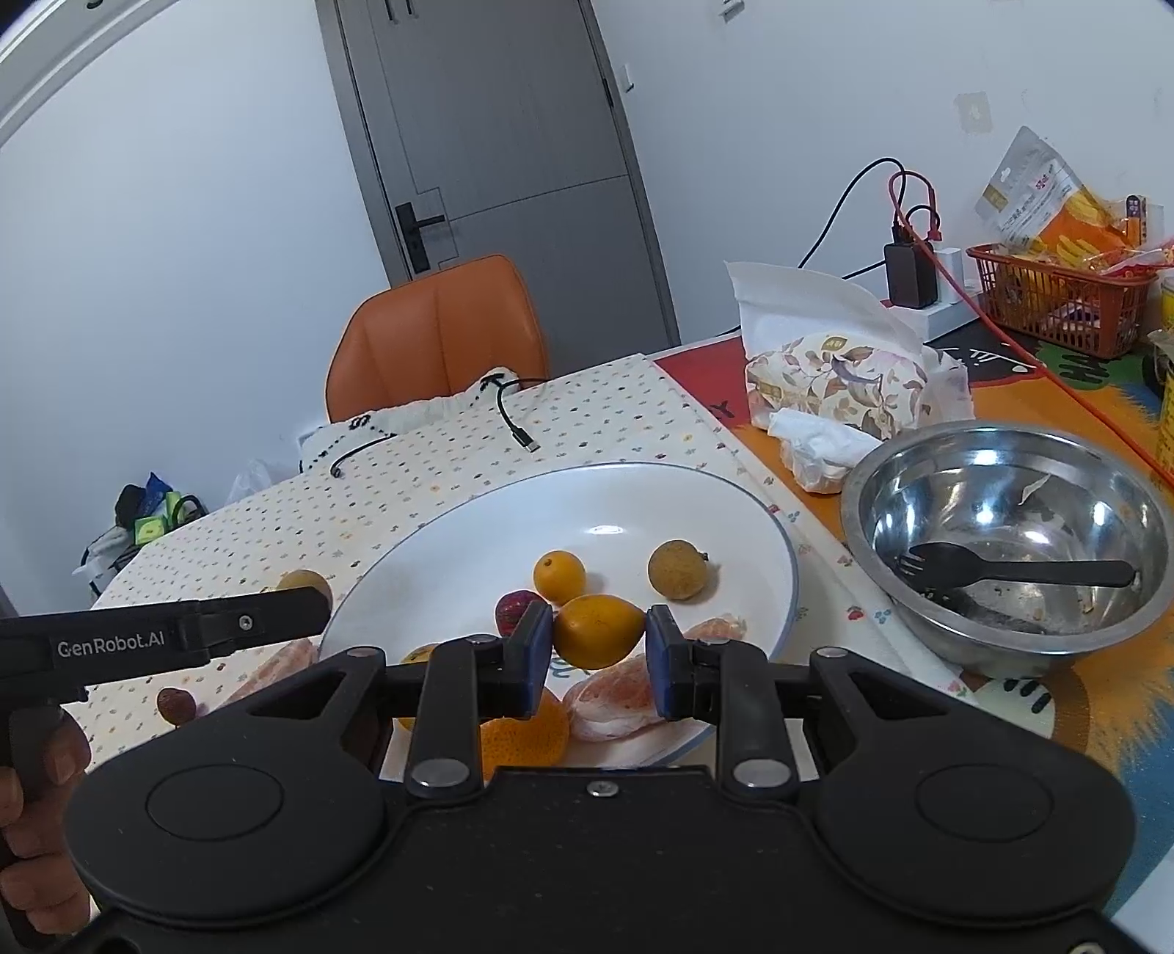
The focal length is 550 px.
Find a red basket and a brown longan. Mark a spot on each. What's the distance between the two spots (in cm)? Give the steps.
Red basket: pixel (1057, 293), depth ≈ 36.9 cm
Brown longan: pixel (676, 569), depth ≈ 23.2 cm
Difference in the image plane ≈ 46.4 cm
Depth difference = 36.9 - 23.2 = 13.7 cm
Total distance = √(difference in the image plane² + depth difference²) = √(46.4² + 13.7²) = 48.4 cm
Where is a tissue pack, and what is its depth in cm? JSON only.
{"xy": [837, 382], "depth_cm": 30.5}
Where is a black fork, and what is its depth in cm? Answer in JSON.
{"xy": [1012, 573], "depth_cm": 17.9}
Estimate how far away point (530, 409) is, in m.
0.558
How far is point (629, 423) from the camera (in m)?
0.456
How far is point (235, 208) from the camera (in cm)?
133.9
